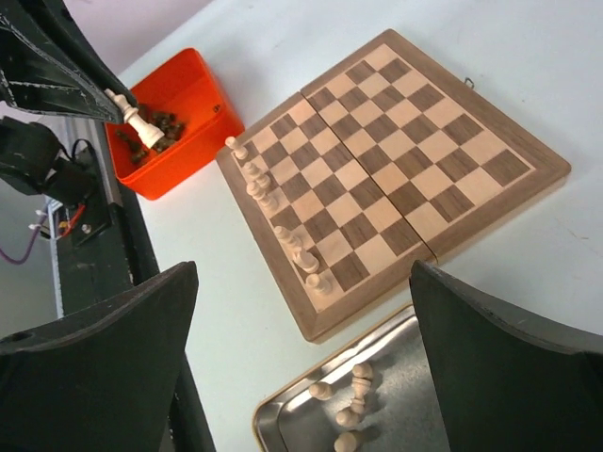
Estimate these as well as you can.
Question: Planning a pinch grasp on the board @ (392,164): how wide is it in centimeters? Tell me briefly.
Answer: About 28.4 cm across.

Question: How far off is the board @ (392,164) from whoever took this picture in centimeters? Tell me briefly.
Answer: 38.8 cm from the camera.

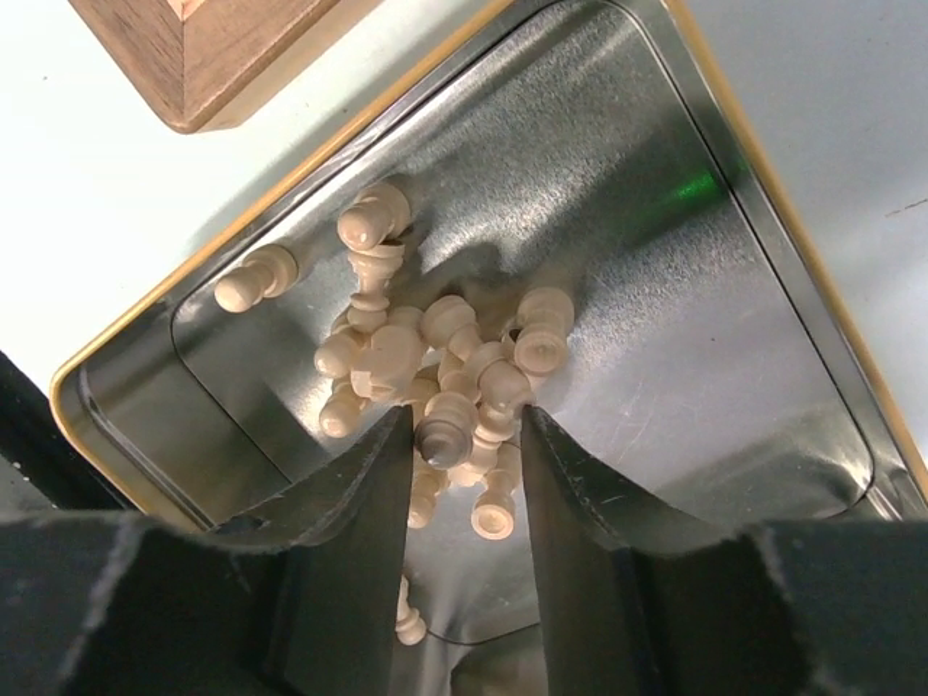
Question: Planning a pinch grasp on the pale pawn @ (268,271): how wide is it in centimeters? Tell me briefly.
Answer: About 1.3 cm across.

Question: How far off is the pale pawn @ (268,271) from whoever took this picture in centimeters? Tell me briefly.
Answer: 16.8 cm from the camera.

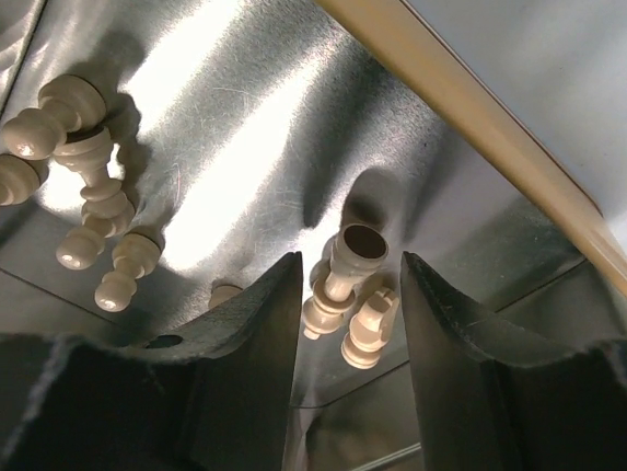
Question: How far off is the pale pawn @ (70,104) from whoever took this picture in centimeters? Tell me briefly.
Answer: 11.7 cm from the camera.

